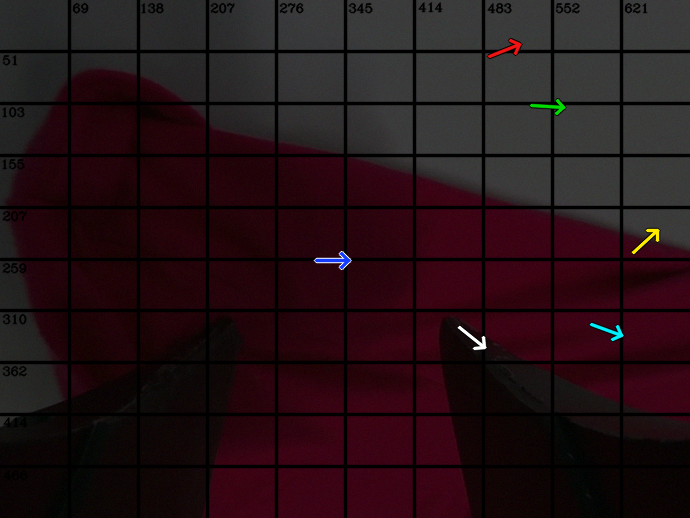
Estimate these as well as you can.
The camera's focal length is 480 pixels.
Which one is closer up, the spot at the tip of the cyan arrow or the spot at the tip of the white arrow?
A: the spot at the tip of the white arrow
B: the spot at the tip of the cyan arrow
A
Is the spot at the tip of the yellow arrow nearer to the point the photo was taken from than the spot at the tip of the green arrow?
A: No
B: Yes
A
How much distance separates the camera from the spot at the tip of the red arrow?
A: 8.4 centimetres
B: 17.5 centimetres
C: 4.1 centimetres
B
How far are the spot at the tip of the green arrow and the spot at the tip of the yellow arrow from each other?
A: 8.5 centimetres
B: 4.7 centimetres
A
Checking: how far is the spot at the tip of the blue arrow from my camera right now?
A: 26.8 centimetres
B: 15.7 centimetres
B
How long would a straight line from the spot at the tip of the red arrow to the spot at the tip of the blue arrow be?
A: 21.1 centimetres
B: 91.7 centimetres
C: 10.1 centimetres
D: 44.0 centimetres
C
